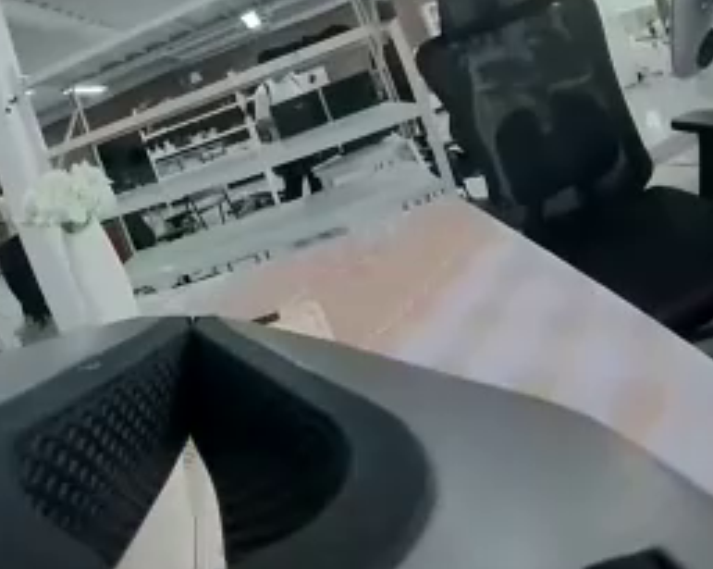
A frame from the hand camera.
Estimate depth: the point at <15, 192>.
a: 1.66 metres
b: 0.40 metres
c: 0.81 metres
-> a
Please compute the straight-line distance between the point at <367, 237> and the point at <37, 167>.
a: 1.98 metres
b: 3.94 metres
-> a
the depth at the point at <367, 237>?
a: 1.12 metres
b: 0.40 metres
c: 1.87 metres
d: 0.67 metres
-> d
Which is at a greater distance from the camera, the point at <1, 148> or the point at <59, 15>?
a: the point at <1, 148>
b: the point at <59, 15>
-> b
